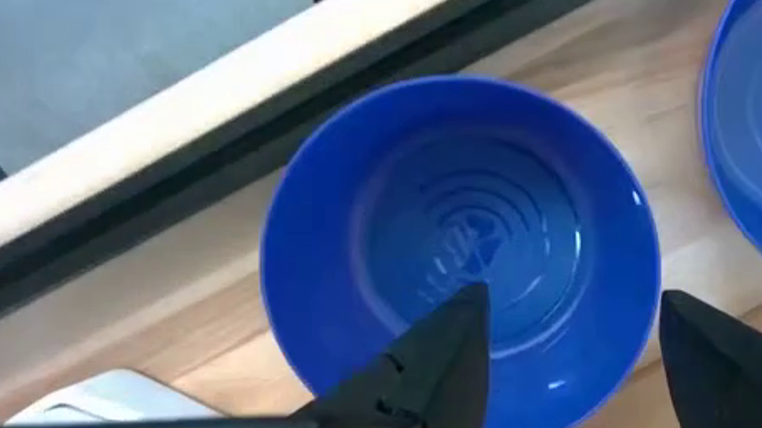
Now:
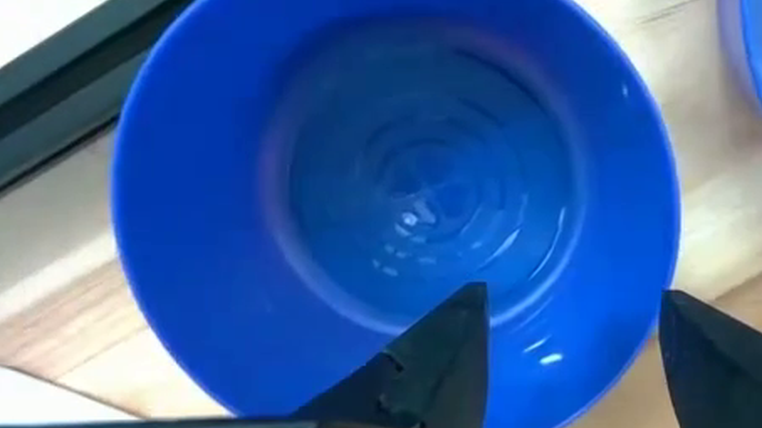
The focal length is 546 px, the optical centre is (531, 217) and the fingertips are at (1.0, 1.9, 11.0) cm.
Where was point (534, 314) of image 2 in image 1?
[551, 344]
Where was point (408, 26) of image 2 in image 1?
[467, 123]
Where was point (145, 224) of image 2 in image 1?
[275, 260]
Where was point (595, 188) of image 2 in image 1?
[597, 249]
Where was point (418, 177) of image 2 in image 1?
[465, 233]
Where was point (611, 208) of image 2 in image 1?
[609, 265]
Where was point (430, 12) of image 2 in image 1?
[485, 116]
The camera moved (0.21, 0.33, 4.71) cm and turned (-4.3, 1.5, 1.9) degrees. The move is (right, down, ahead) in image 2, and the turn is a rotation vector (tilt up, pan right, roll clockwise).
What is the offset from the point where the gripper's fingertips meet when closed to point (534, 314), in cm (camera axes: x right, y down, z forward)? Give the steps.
In image 1: (551, 344)
Lens distortion: small
Without the rotation = (551, 344) rotated by (4.3, -1.5, -1.9) degrees = (540, 301)
Disparity in y = 301 - 314 = -13 px
Pixels from centre = 301 - 217 = 84 px
Depth = (focal length * move down - pixels from centre * move ahead) / disparity = (546 * 0.33 - 84 * 4.71) / (-13) = (180.18 - 395.64) / (-13) = -215.46 / (-13) = 16.6 cm
Right of the camera = (x - centre x) * depth / focal length = (534 - 531) * 16.6 / 546 = 0.1 cm
Down from the camera = (y - centre y) * depth / focal length = (314 - 217) * 16.6 / 546 = 2.9 cm
Offset = (right, down, depth) - fingertips = (0.1, 2.9, 16.6) - (1.0, 1.9, 11.0) = (-0.9, 1.0, 5.6) cm
Is that point where the fingertips would close? no
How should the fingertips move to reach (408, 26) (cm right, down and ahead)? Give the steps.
In image 1: (467, 123)
Lens distortion: small
Without the rotation = (467, 123) rotated by (4.3, -1.5, -1.9) degrees = (447, 82)
Disparity in y = 82 - 26 = 56 px
Pixels from centre = 82 - 217 = -135 px
Depth = (focal length * move down - pixels from centre * move ahead) / disparity = (546 * 0.33 - (-135) * 4.71) / 56 = (180.18 - (-635.85)) / 56 = 816.03 / 56 = 14.6 cm
Right of the camera = (x - centre x) * depth / focal length = (408 - 531) * 14.6 / 546 = -3.3 cm
Down from the camera = (y - centre y) * depth / focal length = (26 - 217) * 14.6 / 546 = -5.1 cm
Offset = (right, down, depth) - fingertips = (-3.3, -5.1, 14.6) - (1.0, 1.9, 11.0) = (-4.3, -7.0, 3.6) cm
Is that point where the fingertips would close? no
